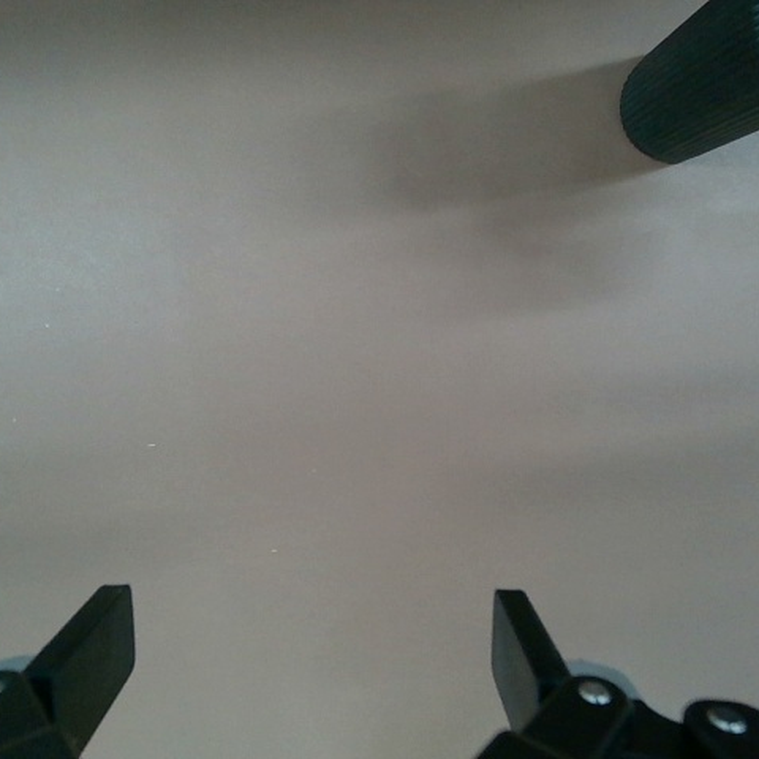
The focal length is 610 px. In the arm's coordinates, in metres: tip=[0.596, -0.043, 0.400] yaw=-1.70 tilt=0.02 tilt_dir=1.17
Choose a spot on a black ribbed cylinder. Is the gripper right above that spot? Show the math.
Black ribbed cylinder: pixel (747, 64)
Where the gripper would land: (352, 398)
Error right in the image ≈ 0.245 m
Error up in the image ≈ 0.226 m
Image right, in the arm's axes = (cos(yaw), sin(yaw)) = (cos(-1.70), sin(-1.70)) = (-0.129, -0.992)
Image up, in the arm's axes = (-sin(yaw), cos(yaw)) = (0.992, -0.129)
Move = error right * image right + error up * image up = 0.245 * (-0.129, -0.992) + 0.226 * (0.992, -0.129) = (0.193, -0.272) m
New position = tip + move = (0.596, -0.043) + (0.193, -0.272) = (0.789, -0.315) m
Length of the move = sqrt(0.193^2 + (-0.272)^2) = 0.334 m
Lined up (within 0.02 m)? 0.334 >= 0.02, so no
